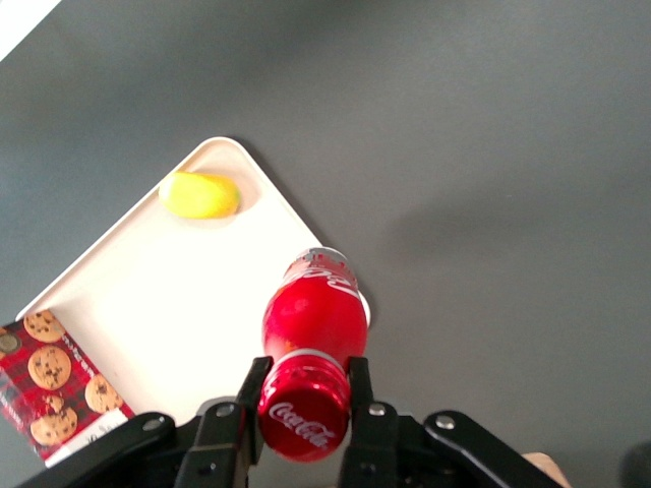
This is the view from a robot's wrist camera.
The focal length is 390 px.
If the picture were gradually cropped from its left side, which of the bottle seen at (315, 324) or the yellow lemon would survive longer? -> the bottle
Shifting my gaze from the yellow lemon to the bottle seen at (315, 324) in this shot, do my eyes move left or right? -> right
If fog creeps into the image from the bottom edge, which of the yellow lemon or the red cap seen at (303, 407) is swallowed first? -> the red cap
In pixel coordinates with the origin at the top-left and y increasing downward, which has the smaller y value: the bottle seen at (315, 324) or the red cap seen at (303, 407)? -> the bottle
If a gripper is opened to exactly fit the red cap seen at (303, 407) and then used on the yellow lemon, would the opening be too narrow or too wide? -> too narrow
